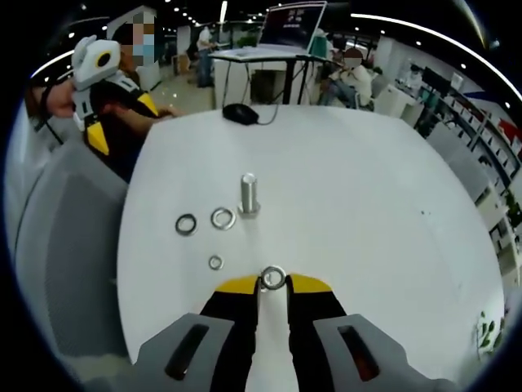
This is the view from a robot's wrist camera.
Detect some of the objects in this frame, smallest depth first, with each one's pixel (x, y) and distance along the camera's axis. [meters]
silver metal bolt: [249, 206]; 0.230 m
black computer mouse: [241, 113]; 0.397 m
gray chair: [379, 82]; 1.496 m

